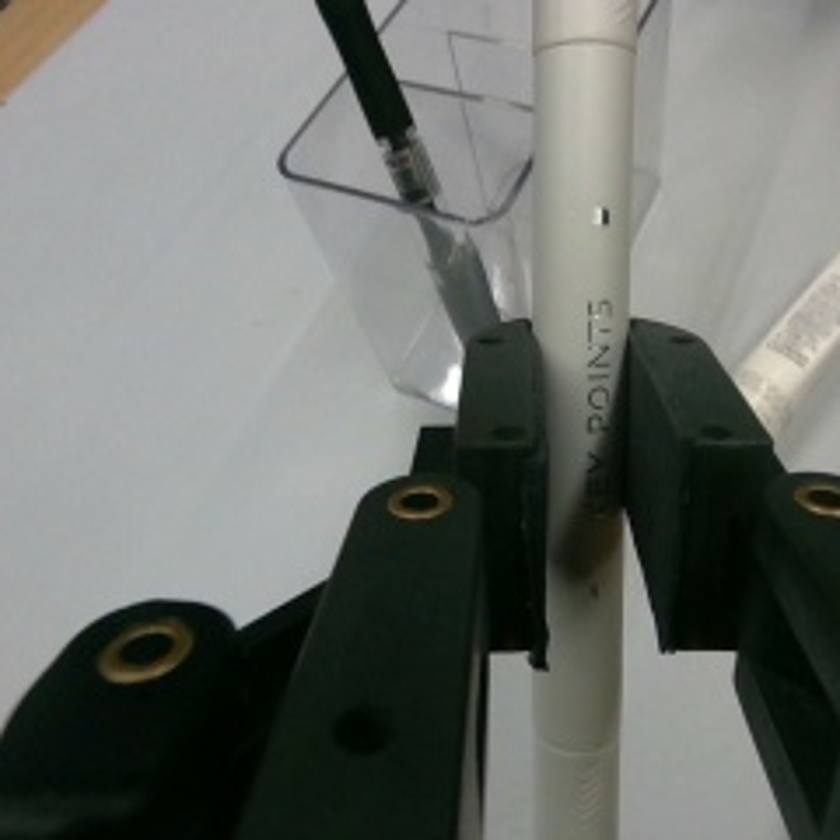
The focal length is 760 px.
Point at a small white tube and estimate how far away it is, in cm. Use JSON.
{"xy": [810, 334], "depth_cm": 23.6}
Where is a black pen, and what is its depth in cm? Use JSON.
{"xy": [376, 92], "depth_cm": 19.1}
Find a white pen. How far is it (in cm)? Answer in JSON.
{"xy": [586, 229], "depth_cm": 9.3}
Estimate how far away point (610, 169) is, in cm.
9.2
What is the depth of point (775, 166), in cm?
30.2
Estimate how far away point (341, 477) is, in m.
0.258
